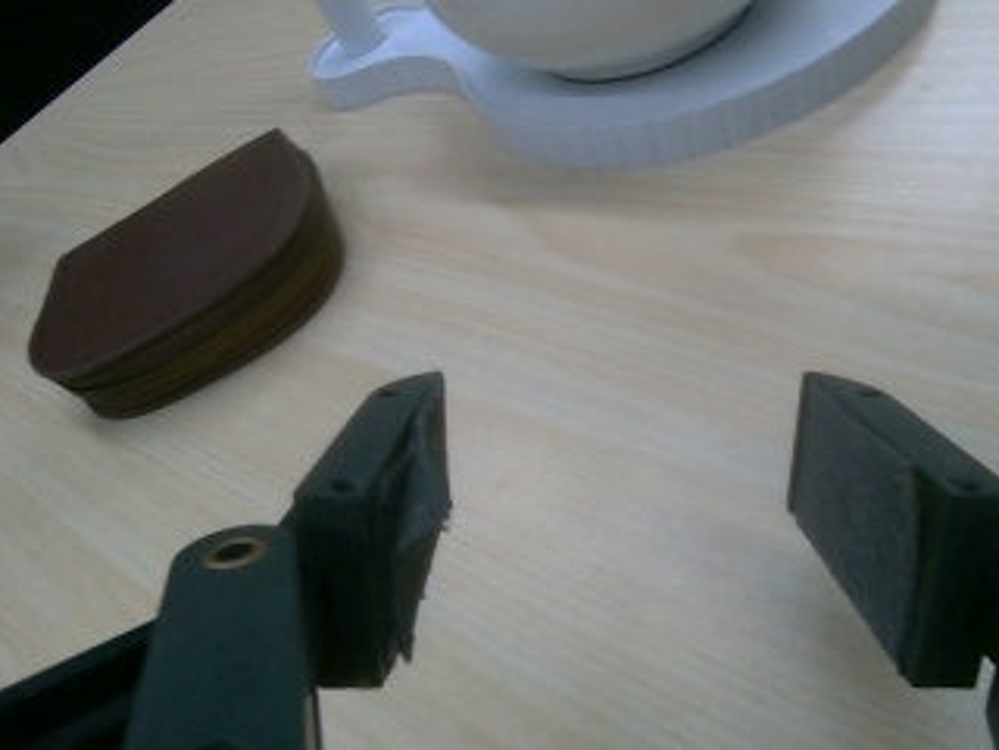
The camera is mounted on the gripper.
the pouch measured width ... 10.0 centimetres.
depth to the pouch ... 21.2 centimetres.
